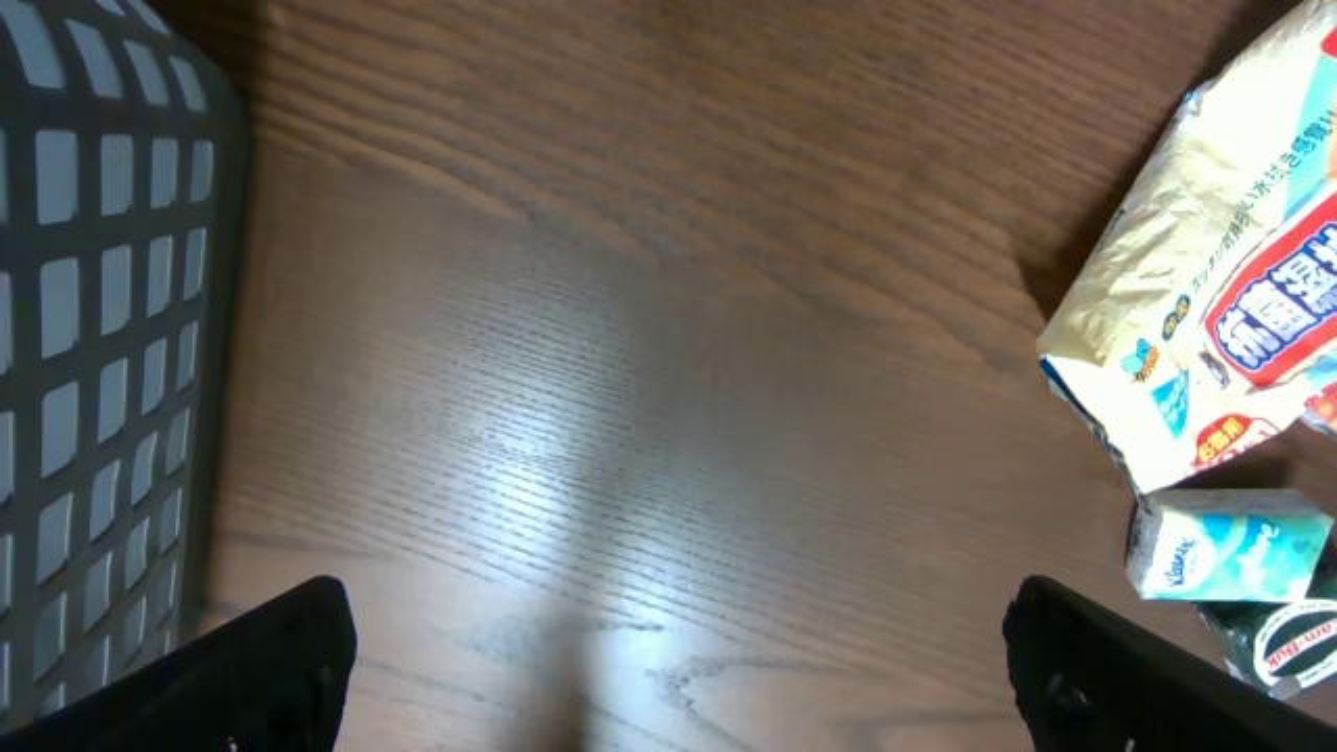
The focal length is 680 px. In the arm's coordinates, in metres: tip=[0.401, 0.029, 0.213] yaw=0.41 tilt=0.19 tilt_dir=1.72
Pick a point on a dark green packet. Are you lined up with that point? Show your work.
Dark green packet: pixel (1275, 636)
Going straight down, the gripper lands at: (647, 322)
Offset right in the image ~ 0.321 m
Offset up in the image ~ -0.157 m
Image right, in the arm's axes = (cos(yaw), sin(yaw)) = (cos(0.41), sin(0.41)) = (0.917, 0.399)
Image up, in the arm's axes = (-sin(yaw), cos(yaw)) = (-0.399, 0.917)
Move = offset right * image right + offset up * image up = 0.321 * (0.917, 0.399) + (-0.157) * (-0.399, 0.917) = (0.357, -0.016) m
Target = tip + move = (0.401, 0.029) + (0.357, -0.016) = (0.758, 0.013) m
Length of the move = sqrt(0.357**2 + (-0.016)**2) = 0.357 m
Lined up (within 0.02 m)? 0.357 >= 0.02, so no
